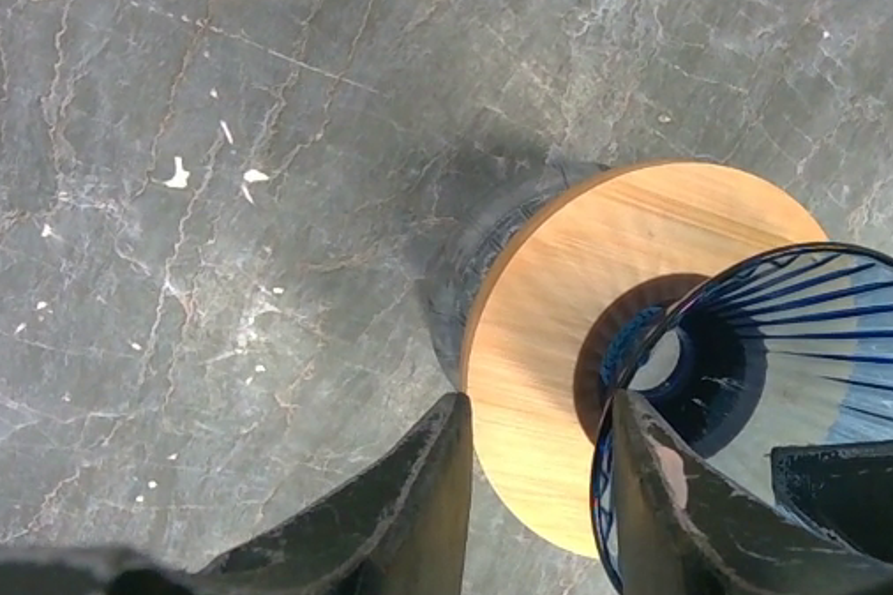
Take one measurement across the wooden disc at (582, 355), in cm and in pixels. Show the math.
True span ≈ 10.7 cm
Endpoints: (490, 482), (720, 166)
Span in pixels = √((720 - 490)² + (482 - 166)²) = 391 px
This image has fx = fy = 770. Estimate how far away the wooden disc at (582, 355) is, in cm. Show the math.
Distance = focal length × true span / span in pixels = 770 × 10.7 / 391 = 21.1 cm
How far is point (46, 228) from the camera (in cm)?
25.6
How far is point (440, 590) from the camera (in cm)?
10.3
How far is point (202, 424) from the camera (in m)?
0.29
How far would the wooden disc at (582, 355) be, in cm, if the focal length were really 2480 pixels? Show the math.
Distance = focal length × true span / span in pixels = 2480 × 10.7 / 391 = 67.9 cm
